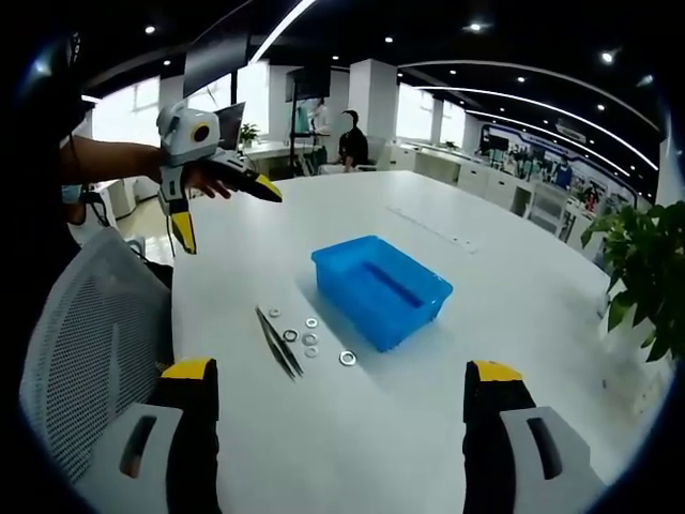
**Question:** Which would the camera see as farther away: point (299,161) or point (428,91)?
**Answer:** My answer is point (428,91).

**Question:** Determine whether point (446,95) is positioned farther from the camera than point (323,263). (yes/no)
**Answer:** yes

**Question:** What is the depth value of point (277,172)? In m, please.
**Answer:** It's about 2.35m away.

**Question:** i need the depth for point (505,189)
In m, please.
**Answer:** Approximately 1.89m.

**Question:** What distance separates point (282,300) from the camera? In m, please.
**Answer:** The depth is 0.31m.

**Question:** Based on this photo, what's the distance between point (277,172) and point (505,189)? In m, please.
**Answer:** Roughly 2.54m.

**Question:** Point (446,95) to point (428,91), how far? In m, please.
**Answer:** 0.61m

